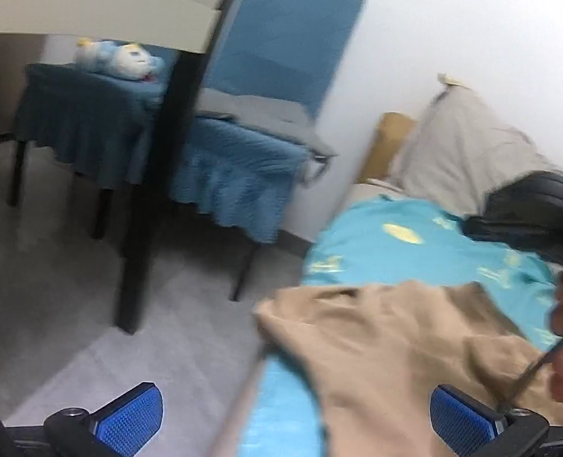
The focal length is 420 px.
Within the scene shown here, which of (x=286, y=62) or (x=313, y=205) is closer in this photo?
(x=286, y=62)

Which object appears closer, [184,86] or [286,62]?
[184,86]

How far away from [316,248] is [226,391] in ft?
1.206

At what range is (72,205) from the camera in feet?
3.853

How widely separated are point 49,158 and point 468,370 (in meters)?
1.553

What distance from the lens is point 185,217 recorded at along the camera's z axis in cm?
135.3

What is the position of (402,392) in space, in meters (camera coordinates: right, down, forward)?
(0.093, 0.123, 0.291)

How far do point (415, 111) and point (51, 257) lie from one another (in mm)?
1075

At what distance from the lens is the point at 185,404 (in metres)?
0.713

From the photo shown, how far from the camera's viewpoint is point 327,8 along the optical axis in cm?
113.4

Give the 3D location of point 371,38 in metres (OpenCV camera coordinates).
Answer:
(0.262, -0.584, 1.154)

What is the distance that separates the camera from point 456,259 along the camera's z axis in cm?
68.6

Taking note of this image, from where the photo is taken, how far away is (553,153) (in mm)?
1077

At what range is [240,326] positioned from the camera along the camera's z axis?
3.223ft

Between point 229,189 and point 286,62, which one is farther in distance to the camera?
point 286,62

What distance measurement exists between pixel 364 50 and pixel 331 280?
934 mm

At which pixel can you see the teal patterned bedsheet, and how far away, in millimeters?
(383, 245), 627 millimeters

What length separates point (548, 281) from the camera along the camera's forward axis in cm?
82.9
